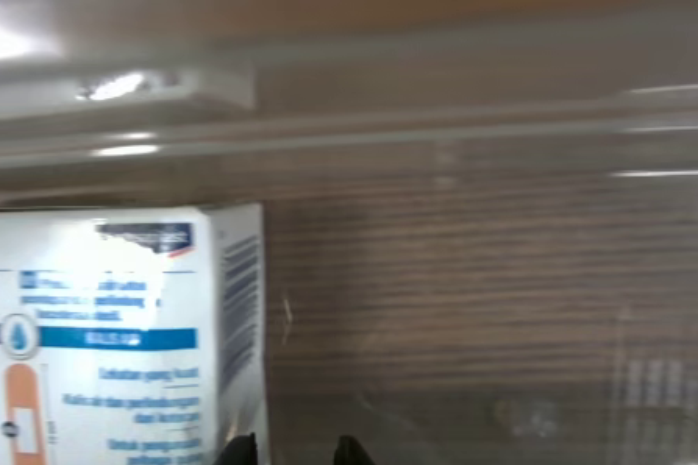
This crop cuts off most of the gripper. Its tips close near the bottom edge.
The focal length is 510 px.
- the white box at <53, 328> horizontal offset from tool tip: Left by 3.9 centimeters.
- the white box at <53, 328> above/below tool axis (wrist cam): Up by 3.0 centimeters.
